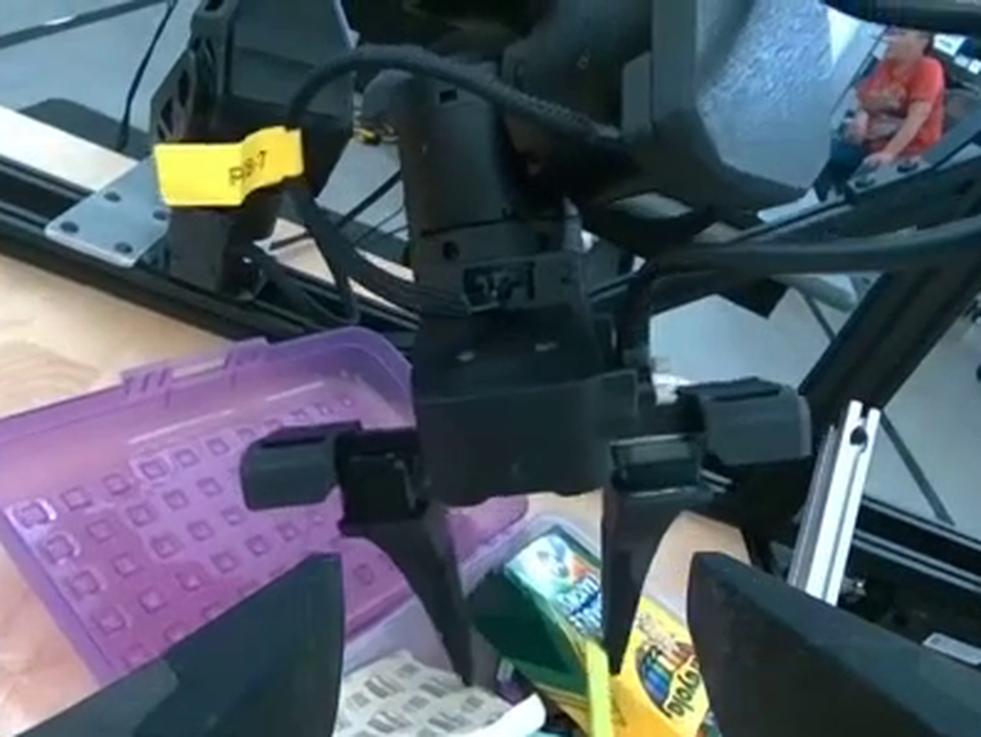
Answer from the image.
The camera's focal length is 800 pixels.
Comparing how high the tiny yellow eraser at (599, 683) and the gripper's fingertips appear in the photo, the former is lower.
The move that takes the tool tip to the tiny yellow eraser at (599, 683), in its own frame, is 4.6 cm right, 13.1 cm down and 15.9 cm forward.
